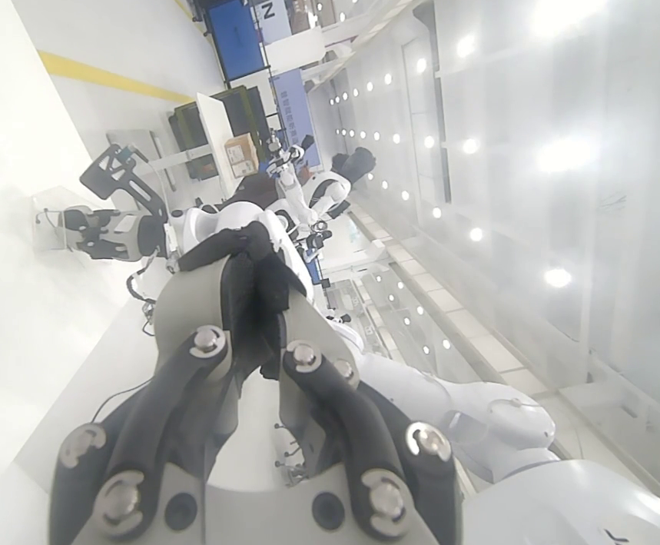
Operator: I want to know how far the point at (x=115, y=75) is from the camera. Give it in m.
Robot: 2.13 m.
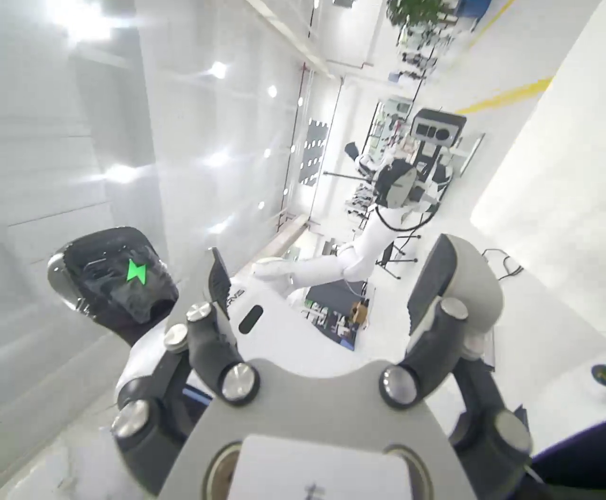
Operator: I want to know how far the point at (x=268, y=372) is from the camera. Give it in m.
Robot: 0.06 m.
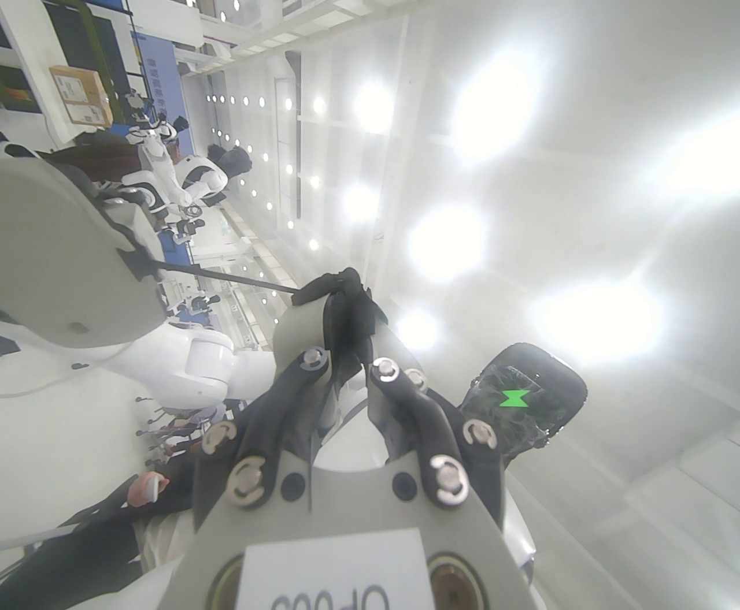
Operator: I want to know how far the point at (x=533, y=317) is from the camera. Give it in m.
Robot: 3.98 m.
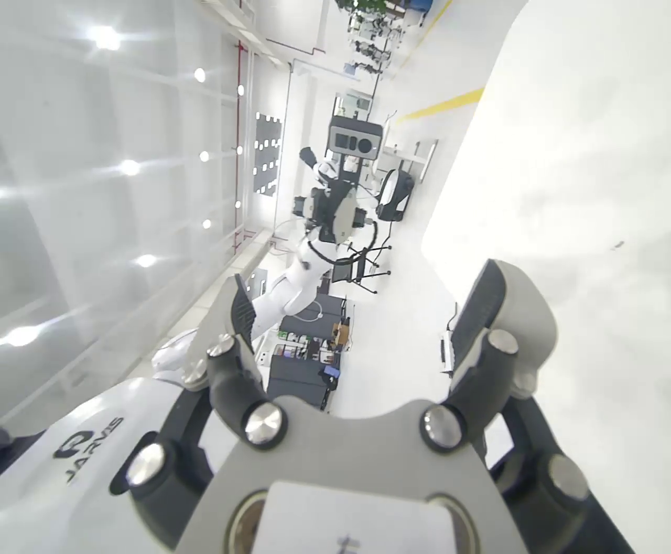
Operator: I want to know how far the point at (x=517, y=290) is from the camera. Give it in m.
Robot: 0.08 m.
